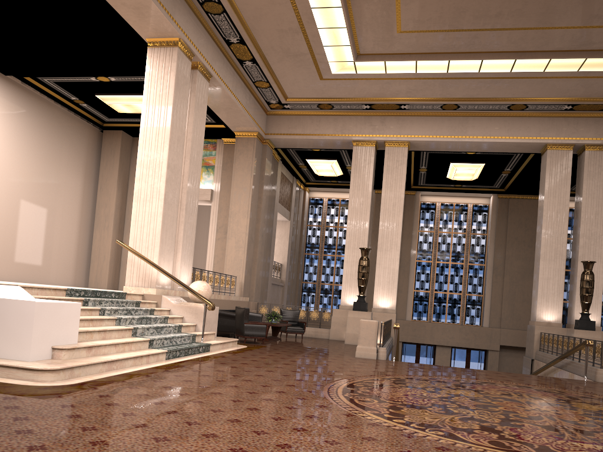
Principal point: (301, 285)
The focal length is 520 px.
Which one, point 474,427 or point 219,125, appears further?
point 219,125

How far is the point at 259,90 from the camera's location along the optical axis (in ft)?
50.5

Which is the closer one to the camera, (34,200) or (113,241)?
(34,200)

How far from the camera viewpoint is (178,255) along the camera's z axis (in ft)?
38.6

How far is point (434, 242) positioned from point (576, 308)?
870 cm

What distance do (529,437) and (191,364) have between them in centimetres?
478

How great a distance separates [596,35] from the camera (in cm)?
1137

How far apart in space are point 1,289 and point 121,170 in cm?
1226

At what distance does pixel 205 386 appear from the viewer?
5.91 metres

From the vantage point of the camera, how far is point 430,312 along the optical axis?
22.9 m

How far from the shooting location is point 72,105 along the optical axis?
15828 millimetres

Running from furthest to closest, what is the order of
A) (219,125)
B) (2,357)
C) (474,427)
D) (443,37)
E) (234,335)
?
(219,125), (234,335), (443,37), (2,357), (474,427)

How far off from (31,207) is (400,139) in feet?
36.5

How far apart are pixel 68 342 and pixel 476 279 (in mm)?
19422

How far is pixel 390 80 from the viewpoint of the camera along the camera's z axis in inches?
559

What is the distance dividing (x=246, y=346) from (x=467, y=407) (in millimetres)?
6057

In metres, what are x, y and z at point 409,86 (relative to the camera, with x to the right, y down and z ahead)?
(3.01, -5.54, 14.46)

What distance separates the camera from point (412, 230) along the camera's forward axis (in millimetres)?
22735

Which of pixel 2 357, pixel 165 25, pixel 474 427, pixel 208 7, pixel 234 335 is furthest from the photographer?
pixel 234 335

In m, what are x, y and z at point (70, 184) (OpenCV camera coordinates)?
(-7.33, -3.21, 16.49)

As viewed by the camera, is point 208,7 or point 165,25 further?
point 208,7

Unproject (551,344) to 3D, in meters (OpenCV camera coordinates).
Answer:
(6.62, 1.56, 13.74)

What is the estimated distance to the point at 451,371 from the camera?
32.1 ft
